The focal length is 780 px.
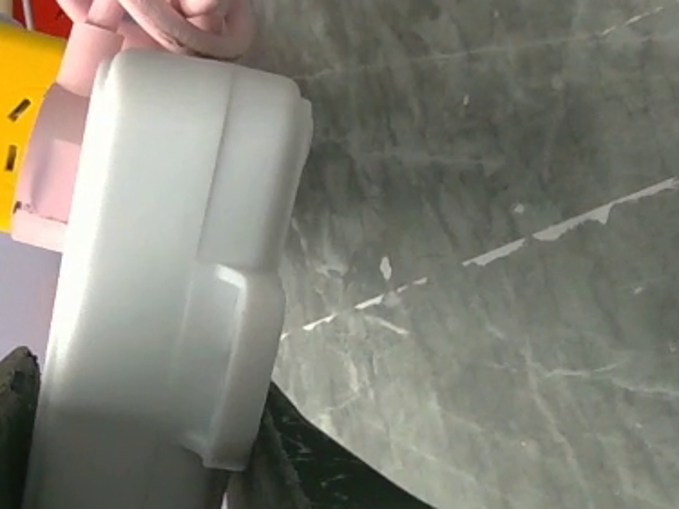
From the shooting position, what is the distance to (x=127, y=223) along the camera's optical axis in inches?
3.97

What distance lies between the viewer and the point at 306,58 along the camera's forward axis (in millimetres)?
306

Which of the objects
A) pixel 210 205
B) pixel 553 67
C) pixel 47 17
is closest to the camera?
pixel 210 205

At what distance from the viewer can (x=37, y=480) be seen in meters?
0.10

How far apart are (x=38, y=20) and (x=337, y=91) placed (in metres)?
0.22

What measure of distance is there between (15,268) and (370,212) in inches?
18.20

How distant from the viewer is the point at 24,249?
0.64 m

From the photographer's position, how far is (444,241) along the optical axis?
235 millimetres

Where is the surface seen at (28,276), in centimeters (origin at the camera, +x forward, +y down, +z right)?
(63.5, 1.8, -26.6)

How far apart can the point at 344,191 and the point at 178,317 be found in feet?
0.60

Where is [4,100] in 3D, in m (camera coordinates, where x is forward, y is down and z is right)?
(0.211, -0.045, -0.095)

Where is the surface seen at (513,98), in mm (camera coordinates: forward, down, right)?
(211, -39, 42)

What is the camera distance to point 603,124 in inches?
7.38

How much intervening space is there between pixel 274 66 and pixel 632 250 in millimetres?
191

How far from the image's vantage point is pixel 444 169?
234mm

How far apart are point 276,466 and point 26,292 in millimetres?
598

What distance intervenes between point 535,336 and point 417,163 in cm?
6.7

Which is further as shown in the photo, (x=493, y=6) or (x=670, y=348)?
(x=493, y=6)

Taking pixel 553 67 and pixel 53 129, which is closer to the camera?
pixel 53 129

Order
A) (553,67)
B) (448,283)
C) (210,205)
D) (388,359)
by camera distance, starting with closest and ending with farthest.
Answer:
(210,205) → (553,67) → (448,283) → (388,359)

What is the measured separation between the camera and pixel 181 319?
10.3 centimetres

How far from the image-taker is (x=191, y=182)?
10.2cm

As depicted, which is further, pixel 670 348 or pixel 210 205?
pixel 670 348
